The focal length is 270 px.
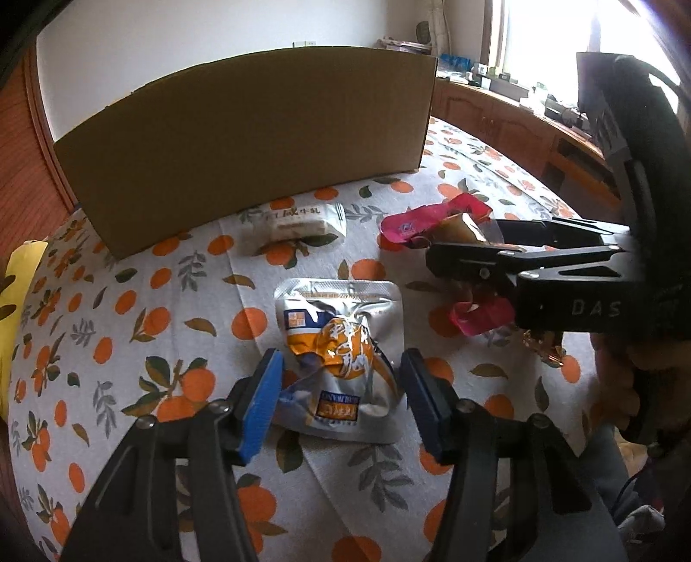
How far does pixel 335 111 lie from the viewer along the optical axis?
0.167 metres

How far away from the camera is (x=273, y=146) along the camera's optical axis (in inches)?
6.70

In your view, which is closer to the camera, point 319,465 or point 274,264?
point 319,465

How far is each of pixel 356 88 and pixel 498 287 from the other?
16.7cm

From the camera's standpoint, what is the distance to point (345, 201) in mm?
210

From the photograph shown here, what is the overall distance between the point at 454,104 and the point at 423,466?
5.687ft

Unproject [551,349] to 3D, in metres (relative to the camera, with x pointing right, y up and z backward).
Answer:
(0.112, -0.034, -0.108)

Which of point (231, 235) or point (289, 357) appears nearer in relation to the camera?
point (289, 357)

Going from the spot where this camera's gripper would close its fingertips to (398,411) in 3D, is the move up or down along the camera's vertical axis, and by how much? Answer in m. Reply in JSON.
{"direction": "down", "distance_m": 0.022}

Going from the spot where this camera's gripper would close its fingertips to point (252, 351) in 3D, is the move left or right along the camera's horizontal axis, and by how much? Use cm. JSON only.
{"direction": "left", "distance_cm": 4.7}

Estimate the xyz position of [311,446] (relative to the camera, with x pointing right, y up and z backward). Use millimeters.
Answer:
(-14, -70, -101)

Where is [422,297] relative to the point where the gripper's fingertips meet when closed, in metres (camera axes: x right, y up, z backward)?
(0.046, 0.028, -0.022)

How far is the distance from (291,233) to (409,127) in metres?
0.146

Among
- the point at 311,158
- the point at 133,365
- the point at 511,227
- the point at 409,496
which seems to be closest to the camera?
the point at 409,496

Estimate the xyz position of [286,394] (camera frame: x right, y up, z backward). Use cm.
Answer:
(-2.5, -4.7, -10.6)

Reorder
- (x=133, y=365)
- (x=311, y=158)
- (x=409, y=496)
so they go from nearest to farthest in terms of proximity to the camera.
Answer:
(x=409, y=496)
(x=133, y=365)
(x=311, y=158)

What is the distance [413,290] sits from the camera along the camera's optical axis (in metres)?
0.156

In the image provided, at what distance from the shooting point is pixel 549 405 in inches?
4.13

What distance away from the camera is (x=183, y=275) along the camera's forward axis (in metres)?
0.159

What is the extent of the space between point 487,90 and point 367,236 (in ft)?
5.721

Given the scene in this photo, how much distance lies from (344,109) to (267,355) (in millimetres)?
177

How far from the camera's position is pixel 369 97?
0.549 feet

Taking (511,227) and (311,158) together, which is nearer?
(511,227)

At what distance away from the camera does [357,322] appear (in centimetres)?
12.0

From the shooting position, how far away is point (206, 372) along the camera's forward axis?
12.0cm

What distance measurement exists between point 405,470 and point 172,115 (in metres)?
0.232

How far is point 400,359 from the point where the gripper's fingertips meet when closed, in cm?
3.0
